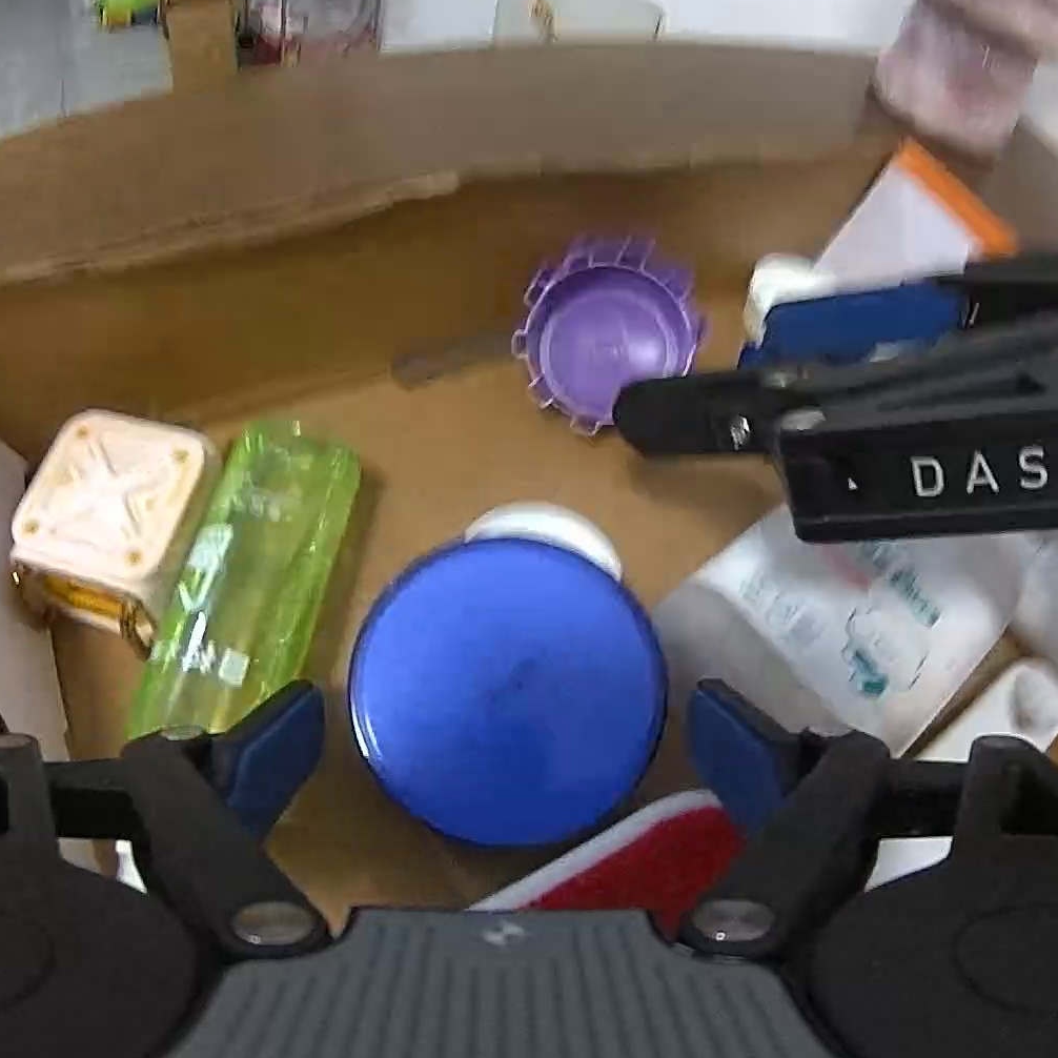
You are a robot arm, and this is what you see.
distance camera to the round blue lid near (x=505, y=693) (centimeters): 16
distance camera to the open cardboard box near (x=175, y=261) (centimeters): 16
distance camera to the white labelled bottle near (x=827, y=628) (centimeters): 15
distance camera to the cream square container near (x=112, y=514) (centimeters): 15
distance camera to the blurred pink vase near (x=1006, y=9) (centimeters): 34
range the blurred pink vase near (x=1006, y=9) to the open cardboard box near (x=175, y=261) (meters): 0.50
